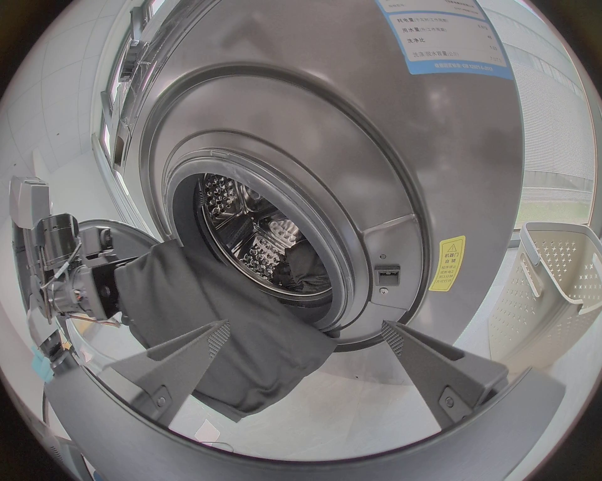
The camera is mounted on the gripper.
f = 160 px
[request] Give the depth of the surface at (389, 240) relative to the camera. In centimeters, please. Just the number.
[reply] 11.0
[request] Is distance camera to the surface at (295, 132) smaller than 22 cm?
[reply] yep
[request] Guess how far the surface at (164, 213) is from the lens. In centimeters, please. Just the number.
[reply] 23.8
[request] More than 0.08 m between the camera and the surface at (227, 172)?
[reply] yep
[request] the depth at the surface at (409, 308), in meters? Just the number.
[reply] 0.136
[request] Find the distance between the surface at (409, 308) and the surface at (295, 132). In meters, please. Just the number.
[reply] 0.180
